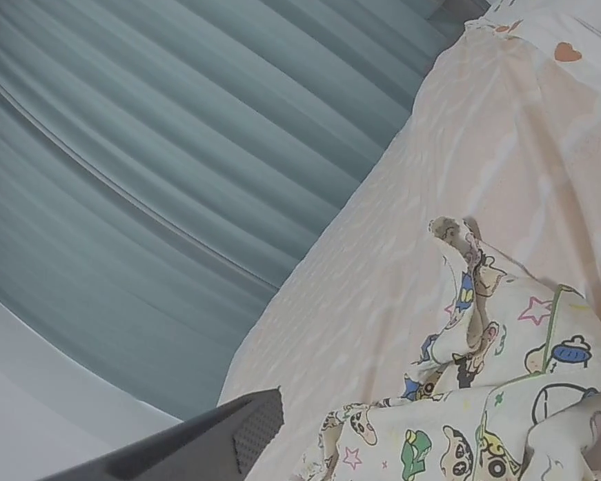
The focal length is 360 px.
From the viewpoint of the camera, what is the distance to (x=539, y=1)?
12.82 inches

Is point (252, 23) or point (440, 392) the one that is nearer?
point (440, 392)

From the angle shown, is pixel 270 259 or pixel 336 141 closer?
pixel 336 141

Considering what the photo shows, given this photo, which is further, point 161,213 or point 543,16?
point 161,213

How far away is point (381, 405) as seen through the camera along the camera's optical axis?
1.081 ft

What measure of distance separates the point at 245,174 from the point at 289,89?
1.515 feet

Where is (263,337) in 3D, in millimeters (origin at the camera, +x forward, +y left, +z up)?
(1398, 151, -365)

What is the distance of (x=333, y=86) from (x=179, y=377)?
2227 mm

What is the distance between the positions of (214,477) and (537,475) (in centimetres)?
14.7

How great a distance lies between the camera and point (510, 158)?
26.2 centimetres

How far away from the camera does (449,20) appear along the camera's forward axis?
46.85 inches

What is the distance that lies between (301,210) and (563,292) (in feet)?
5.466

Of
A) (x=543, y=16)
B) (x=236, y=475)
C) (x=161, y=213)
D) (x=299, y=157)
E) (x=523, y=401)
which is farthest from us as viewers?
(x=161, y=213)

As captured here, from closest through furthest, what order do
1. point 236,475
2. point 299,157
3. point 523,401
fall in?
point 236,475 < point 523,401 < point 299,157

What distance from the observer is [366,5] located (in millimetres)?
1326

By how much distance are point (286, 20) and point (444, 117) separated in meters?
1.279

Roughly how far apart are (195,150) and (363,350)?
5.006 ft

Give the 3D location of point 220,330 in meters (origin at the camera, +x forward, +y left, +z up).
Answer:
(2.309, 0.513, -0.554)

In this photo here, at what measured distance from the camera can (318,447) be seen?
0.414m

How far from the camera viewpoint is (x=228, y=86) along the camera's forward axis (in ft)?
5.231

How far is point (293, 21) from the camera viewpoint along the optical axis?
140.9 centimetres

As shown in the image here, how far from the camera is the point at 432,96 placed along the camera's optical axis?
22.18 inches

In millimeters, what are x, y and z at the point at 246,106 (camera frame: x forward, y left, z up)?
(1622, 267, 592)
